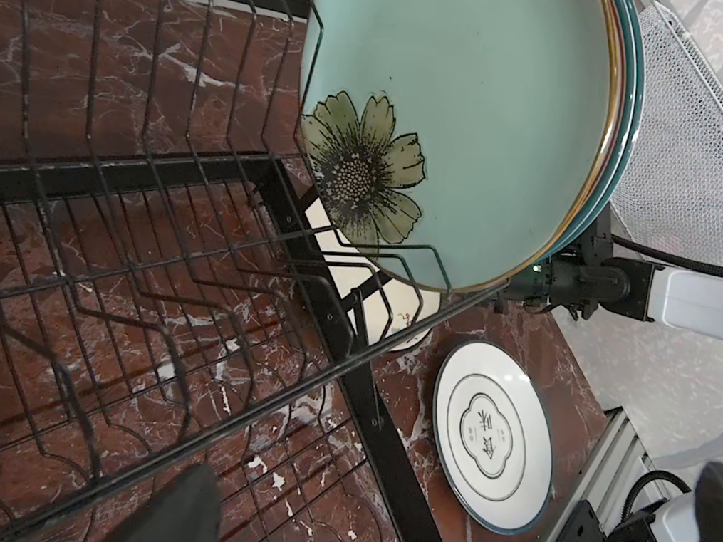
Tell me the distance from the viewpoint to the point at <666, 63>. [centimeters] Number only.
57.7
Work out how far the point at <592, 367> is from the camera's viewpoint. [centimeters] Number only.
80.3
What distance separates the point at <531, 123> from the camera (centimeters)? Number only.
21.6
